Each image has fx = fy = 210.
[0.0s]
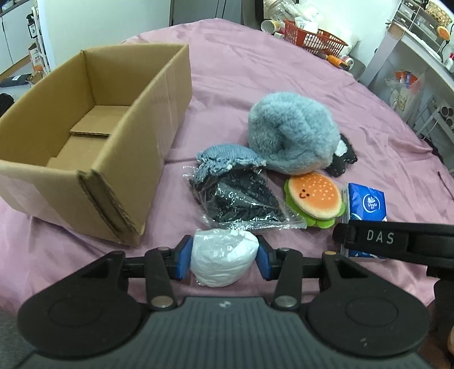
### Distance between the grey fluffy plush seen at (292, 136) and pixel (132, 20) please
about 57.9 in

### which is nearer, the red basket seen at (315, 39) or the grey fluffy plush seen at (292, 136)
the grey fluffy plush

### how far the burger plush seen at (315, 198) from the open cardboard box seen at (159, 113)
about 5.6 in

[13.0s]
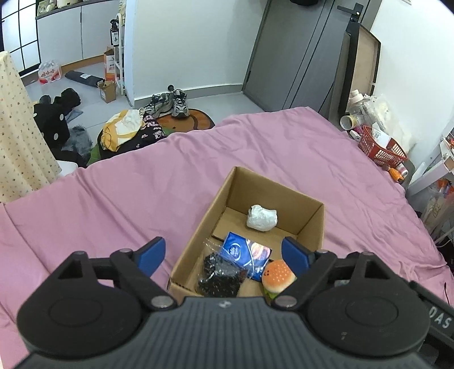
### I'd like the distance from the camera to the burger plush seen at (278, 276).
about 9.9 in

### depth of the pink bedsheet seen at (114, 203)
about 12.3 in

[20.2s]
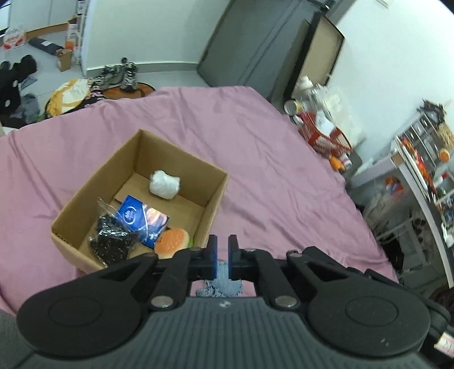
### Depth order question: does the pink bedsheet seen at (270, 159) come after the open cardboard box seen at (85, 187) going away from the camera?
yes

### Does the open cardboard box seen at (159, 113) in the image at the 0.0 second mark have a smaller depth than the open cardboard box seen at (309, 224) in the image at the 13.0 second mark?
yes

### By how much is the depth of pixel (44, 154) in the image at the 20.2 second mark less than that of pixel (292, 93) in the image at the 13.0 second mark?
38.2 in

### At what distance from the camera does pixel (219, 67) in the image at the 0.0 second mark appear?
about 12.5 in

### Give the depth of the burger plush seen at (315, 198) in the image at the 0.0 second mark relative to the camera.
about 6.6 in

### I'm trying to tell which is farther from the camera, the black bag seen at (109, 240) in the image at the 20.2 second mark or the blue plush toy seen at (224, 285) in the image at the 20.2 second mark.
the blue plush toy

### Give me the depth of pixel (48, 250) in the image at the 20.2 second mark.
about 8.1 in

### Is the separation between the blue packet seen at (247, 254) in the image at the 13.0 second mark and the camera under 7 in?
no

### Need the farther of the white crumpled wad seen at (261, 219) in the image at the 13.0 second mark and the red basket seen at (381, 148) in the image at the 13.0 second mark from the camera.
the red basket

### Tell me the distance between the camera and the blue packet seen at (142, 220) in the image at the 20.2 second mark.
about 10.5 in

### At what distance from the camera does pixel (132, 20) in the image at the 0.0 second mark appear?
about 37.4 in

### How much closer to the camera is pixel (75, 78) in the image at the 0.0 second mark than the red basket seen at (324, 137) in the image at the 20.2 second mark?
16.0 in

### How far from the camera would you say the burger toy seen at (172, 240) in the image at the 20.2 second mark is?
about 9.9 in

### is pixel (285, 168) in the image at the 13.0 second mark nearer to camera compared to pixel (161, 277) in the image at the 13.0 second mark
no

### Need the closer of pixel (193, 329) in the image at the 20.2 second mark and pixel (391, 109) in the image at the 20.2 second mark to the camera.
pixel (193, 329) in the image at the 20.2 second mark

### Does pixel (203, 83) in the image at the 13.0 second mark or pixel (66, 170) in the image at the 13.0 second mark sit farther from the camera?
pixel (203, 83) in the image at the 13.0 second mark

